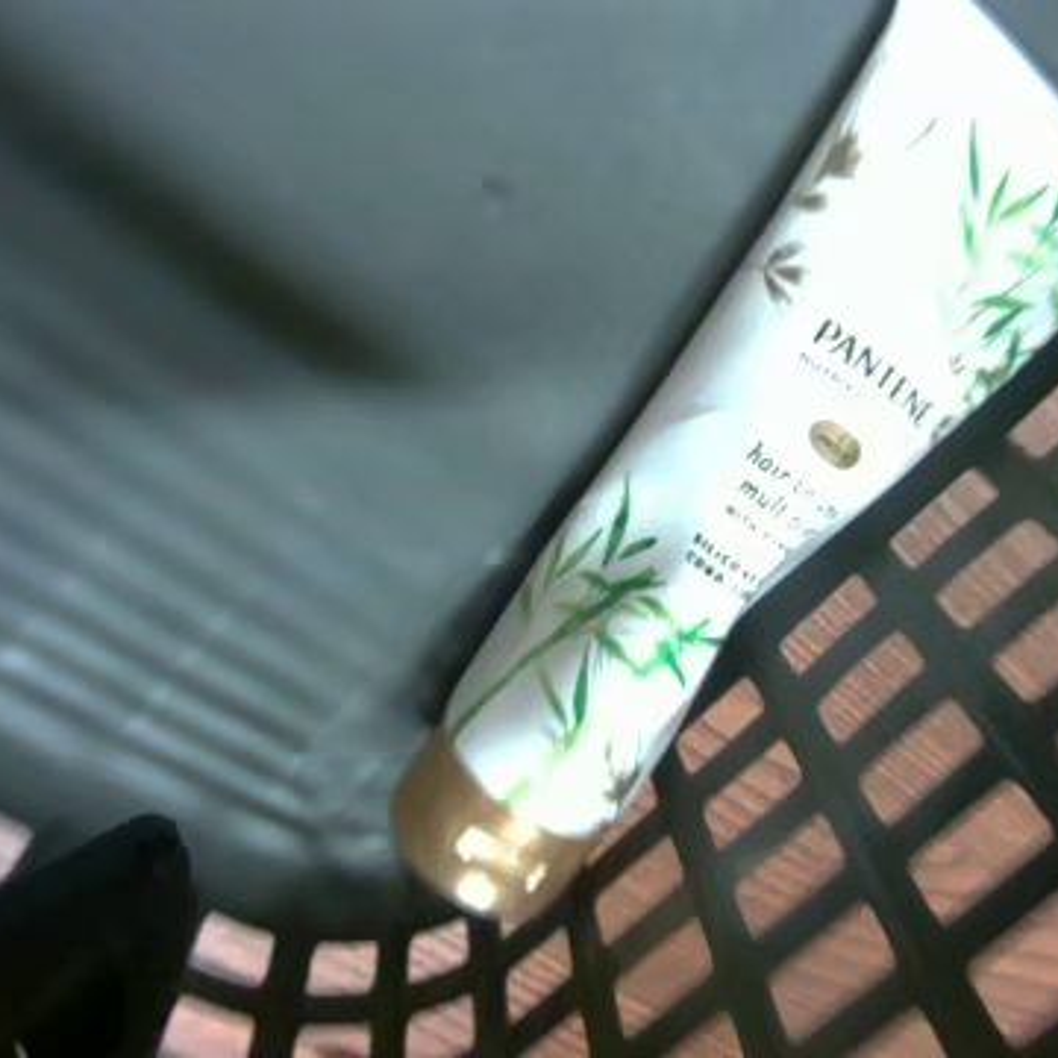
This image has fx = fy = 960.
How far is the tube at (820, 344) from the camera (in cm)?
20.4
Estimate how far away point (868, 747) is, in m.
0.20
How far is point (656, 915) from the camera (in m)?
0.21
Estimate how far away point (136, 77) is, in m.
0.17
